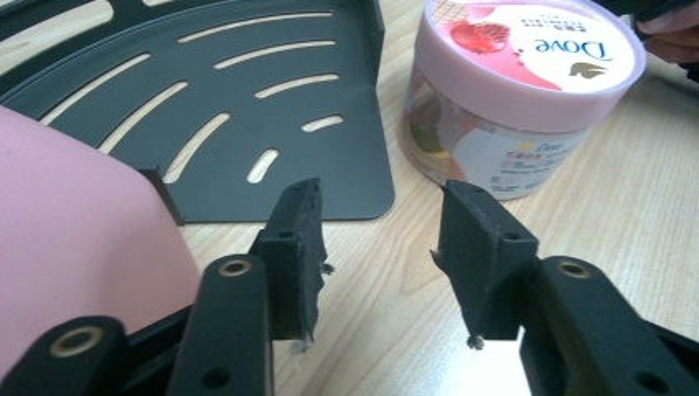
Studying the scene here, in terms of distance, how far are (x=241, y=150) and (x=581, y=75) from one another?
15.9 centimetres

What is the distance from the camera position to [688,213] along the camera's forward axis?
19.6 centimetres

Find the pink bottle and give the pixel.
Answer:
(73, 248)

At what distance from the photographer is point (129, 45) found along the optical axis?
235mm

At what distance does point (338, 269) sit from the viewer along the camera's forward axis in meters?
0.158

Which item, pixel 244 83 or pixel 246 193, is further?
pixel 244 83

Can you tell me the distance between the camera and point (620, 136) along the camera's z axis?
23.0 centimetres

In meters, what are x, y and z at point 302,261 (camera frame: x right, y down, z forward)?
(-0.010, 0.013, 0.076)

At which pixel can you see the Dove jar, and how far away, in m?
(518,91), 0.134 m

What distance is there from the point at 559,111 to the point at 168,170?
0.179 metres

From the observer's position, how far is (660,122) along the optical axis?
0.241 m

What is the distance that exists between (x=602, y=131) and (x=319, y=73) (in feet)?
0.620

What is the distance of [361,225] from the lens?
0.172 m

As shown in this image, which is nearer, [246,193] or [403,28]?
[246,193]

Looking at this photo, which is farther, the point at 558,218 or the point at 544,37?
the point at 558,218

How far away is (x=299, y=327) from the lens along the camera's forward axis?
0.256ft

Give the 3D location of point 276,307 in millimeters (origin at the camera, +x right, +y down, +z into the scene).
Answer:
(-16, 24, 78)

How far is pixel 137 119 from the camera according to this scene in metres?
0.199

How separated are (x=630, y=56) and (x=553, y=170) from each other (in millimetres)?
56

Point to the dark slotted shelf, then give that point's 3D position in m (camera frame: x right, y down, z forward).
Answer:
[249, 108], at (-0.059, -0.054, 0.212)
